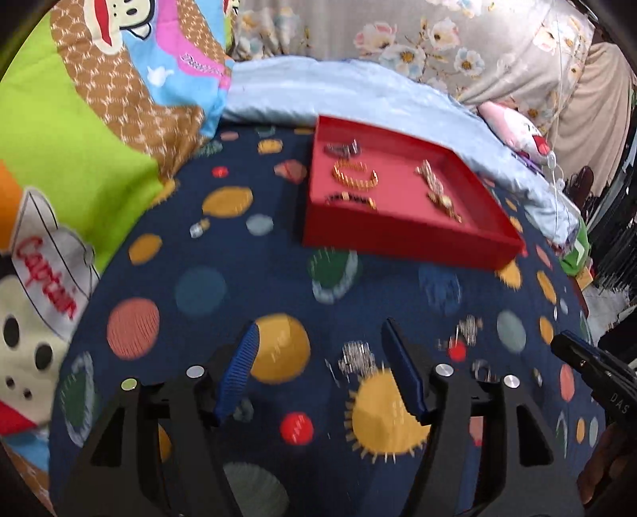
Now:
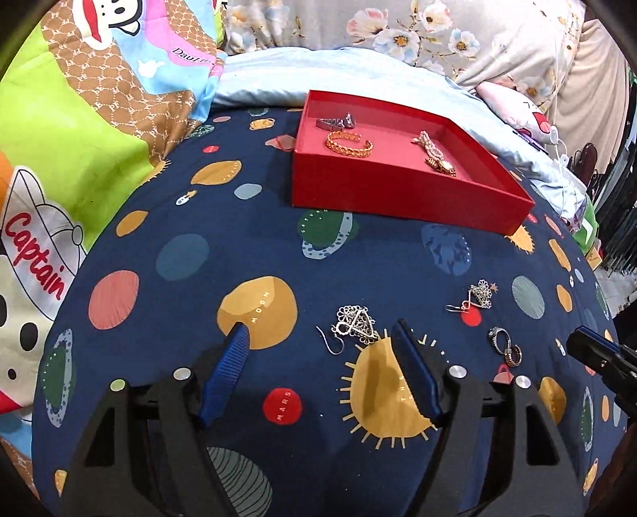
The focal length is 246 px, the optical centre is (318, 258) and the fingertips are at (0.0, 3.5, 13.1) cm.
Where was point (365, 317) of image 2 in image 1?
[366, 352]
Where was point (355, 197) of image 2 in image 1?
[361, 239]
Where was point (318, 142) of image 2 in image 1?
[326, 173]
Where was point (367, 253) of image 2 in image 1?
[369, 293]
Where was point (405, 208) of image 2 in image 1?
[405, 250]
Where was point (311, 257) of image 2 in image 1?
[320, 298]
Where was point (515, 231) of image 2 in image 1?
[505, 266]
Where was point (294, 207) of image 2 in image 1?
[304, 247]
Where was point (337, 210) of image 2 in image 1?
[343, 252]
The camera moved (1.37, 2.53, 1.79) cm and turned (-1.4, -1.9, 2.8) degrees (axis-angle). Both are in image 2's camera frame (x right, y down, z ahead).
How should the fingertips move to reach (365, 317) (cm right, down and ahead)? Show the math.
Match in image 1: (366, 352)
Lens distortion: too large to triangulate
Depth by eye ≈ 14.0 cm
Right of the camera = (x − centre x) × depth / focal length = (365 − 318) × 14.0 / 246 = 2.7 cm
Down from the camera = (y − centre y) × depth / focal length = (317 − 258) × 14.0 / 246 = 3.4 cm
Offset = (right, down, depth) − fingertips = (2.7, 3.4, 14.0) − (0.0, 3.5, 13.1) = (2.7, -0.1, 0.9) cm
Between the fingers? maybe
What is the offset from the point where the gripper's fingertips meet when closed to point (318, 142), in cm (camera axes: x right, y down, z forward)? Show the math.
Match in image 1: (326, 173)
Lens distortion: too large to triangulate
Depth by eye ≈ 27.9 cm
Right of the camera ≈ 0.0 cm
Down from the camera ≈ -14.3 cm
Offset = (right, down, depth) − fingertips = (0.0, -14.3, 27.9) − (0.0, 3.5, 13.1) = (0.0, -17.8, 14.8) cm
Between the fingers? no
